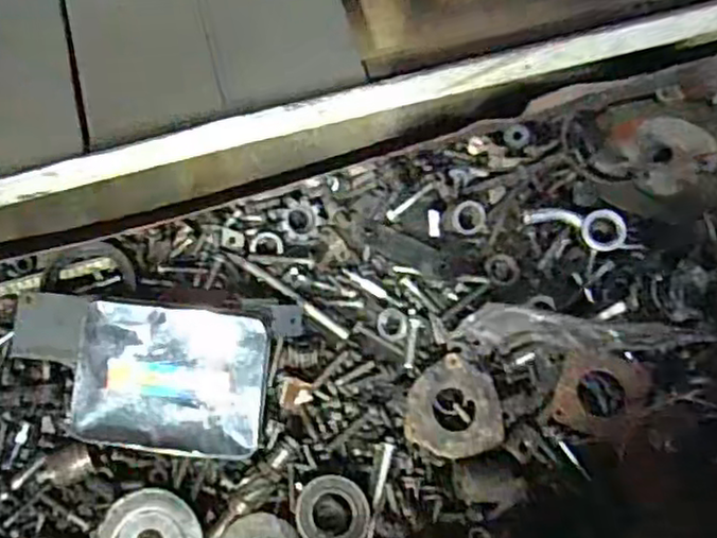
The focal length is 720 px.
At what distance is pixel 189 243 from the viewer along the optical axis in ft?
1.705

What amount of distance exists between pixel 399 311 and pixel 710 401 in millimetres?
197

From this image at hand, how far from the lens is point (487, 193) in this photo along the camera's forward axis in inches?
21.73

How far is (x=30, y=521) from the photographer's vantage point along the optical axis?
47.0 cm

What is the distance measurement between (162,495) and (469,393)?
21.1cm

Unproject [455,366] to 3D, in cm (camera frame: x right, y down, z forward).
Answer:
(6.1, 6.3, 50.7)

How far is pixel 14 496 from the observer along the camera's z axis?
0.470 meters

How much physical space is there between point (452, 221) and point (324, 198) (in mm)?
92

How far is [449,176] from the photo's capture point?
0.553 metres

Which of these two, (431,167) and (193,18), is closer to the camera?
(193,18)

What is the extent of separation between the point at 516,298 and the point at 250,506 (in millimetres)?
229

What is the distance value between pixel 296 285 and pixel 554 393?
183mm

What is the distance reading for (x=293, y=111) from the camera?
1.383 feet

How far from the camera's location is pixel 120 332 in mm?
469

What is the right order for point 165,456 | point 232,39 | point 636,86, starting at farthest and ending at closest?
point 636,86
point 165,456
point 232,39

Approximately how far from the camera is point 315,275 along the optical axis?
523 millimetres

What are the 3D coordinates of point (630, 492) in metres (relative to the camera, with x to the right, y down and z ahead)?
(0.168, 0.140, 0.515)

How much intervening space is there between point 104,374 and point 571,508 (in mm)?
314

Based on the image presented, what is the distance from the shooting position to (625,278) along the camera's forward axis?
1.740ft

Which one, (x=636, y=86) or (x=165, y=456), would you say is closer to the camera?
(x=165, y=456)

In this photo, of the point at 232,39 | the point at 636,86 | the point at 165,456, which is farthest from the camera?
the point at 636,86

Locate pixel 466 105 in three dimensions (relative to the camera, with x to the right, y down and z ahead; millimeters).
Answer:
(80, -127, 571)
